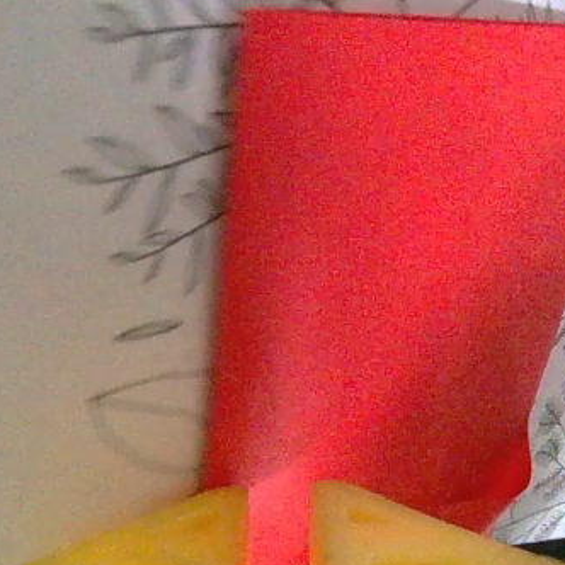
### Q: in the tool frame, how should the end effector translate to align with the red paper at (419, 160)?
0.019 metres to the right / 0.046 metres up

### In gripper-forward terms, how far away is the red paper from the tips?
0.021 metres

